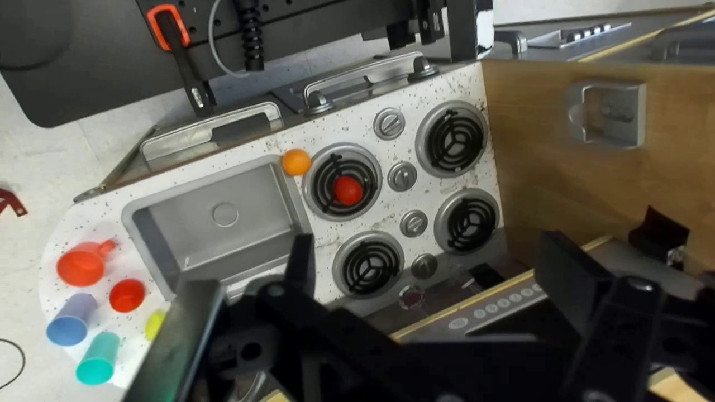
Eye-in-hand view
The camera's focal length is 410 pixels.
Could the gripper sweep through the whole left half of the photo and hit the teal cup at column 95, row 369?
yes

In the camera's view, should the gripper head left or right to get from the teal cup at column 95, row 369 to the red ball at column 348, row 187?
right

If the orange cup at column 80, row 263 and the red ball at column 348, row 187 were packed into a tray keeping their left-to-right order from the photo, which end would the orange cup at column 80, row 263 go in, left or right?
left

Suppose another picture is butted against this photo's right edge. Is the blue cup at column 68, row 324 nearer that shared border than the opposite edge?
no

